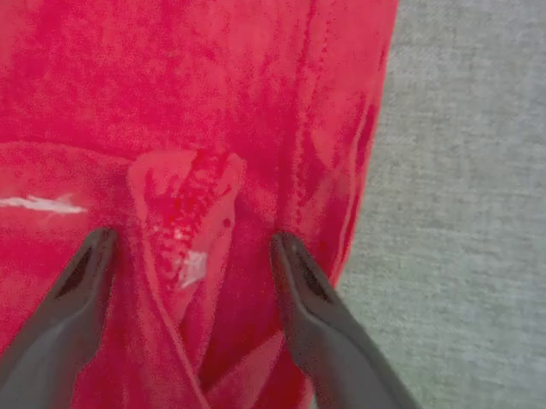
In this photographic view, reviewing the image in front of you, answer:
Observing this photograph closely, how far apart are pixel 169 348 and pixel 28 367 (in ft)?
0.125

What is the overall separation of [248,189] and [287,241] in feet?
0.053

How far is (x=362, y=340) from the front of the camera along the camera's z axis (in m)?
0.080

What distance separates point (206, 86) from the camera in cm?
10.6

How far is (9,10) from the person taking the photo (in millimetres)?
105

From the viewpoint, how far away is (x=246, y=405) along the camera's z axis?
10.4 centimetres

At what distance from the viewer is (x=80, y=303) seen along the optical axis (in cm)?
7.6

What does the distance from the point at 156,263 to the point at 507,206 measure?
0.080m

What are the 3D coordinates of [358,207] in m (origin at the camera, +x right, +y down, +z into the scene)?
(0.019, 0.001, 0.105)

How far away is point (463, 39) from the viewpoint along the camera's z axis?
0.357 feet

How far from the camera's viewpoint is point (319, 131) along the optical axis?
0.343 ft

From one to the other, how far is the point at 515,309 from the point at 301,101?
6.7 centimetres

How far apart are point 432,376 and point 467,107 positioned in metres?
0.062

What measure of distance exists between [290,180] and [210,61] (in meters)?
0.036

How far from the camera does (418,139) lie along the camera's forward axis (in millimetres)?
107

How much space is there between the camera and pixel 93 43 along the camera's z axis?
0.346 feet

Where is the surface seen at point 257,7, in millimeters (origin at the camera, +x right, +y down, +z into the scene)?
(-4, -49, 107)

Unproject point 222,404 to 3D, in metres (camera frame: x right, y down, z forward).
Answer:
(-0.012, 0.048, 0.103)
